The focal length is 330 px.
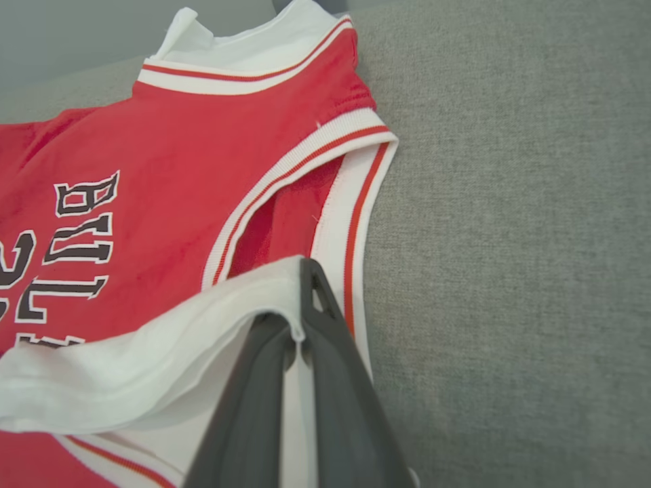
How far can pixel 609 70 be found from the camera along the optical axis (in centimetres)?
14.4

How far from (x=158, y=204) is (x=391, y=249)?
0.374 feet

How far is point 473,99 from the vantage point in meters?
0.151

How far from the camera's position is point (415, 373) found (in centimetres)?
11.8

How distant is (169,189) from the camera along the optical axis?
6.35 inches

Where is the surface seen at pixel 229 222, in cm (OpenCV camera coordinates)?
(-4.2, -0.9, 14.2)

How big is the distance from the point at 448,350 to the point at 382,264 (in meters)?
0.037

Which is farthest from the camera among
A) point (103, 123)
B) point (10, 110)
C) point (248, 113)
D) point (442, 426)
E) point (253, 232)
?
point (10, 110)

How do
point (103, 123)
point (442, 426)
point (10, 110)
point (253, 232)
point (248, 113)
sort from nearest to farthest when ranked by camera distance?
point (442, 426), point (253, 232), point (248, 113), point (103, 123), point (10, 110)

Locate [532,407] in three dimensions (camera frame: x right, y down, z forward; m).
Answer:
(0.063, 0.050, 0.109)

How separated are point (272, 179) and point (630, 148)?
0.441 feet

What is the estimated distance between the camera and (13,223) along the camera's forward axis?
0.597ft

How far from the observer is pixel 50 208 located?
0.585 feet

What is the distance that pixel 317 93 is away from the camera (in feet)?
0.503

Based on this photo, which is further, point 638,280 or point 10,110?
point 10,110

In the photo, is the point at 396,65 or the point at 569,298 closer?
the point at 569,298

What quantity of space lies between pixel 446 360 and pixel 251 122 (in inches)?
5.25

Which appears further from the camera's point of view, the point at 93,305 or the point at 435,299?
the point at 93,305

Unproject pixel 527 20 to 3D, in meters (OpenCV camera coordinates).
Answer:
(0.093, -0.103, 0.161)

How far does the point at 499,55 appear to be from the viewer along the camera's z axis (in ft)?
0.513

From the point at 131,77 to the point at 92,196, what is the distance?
0.319 ft

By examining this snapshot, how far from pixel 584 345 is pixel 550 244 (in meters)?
0.034

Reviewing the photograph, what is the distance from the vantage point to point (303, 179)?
5.62 inches
